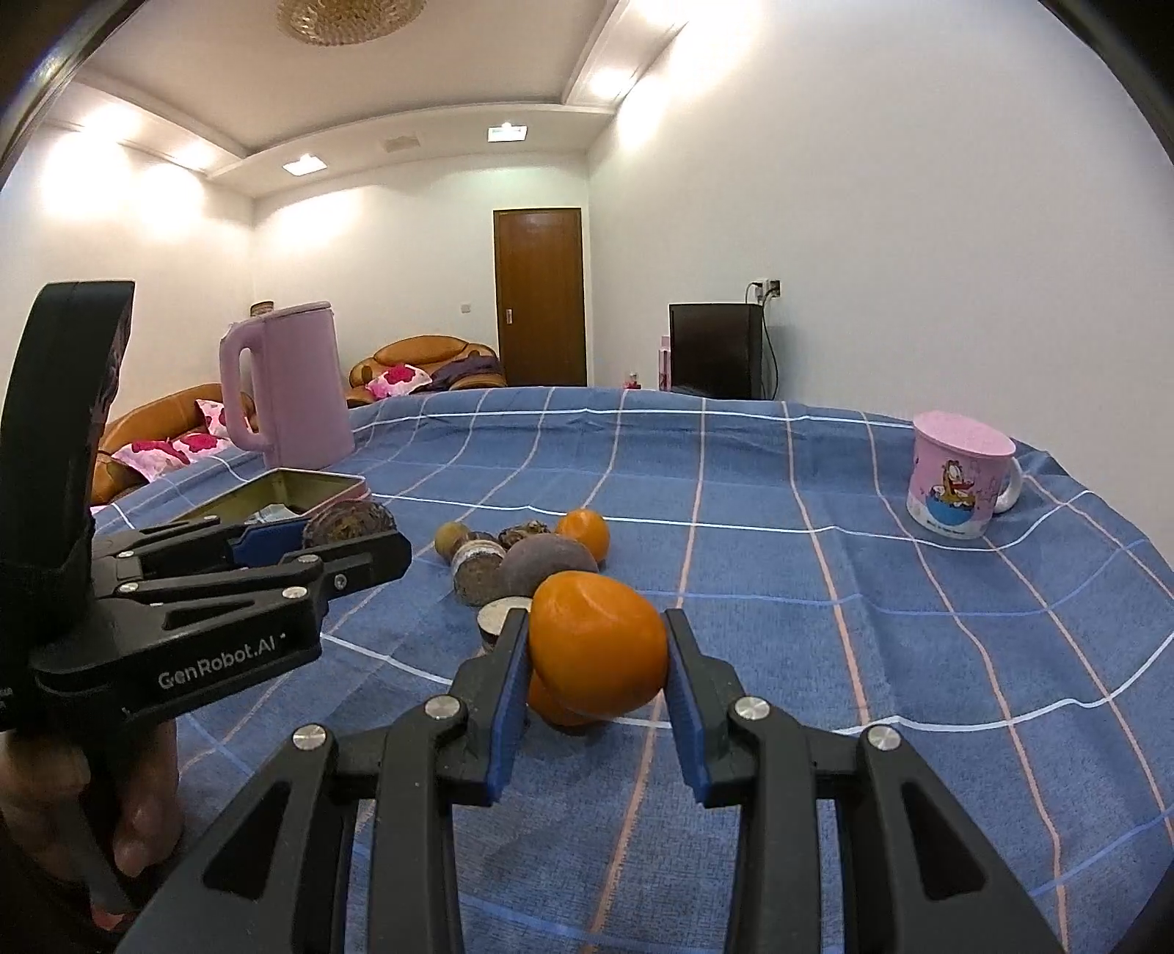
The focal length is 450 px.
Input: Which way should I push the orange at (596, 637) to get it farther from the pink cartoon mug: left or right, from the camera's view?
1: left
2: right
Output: 1: left
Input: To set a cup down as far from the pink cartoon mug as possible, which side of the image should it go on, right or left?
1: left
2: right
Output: 1: left
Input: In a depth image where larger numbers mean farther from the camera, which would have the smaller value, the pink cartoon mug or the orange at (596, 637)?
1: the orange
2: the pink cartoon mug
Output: 1: the orange
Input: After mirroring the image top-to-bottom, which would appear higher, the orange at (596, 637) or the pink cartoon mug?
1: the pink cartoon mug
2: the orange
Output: 2: the orange
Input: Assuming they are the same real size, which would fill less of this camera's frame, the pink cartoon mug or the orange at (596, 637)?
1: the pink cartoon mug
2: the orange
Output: 1: the pink cartoon mug
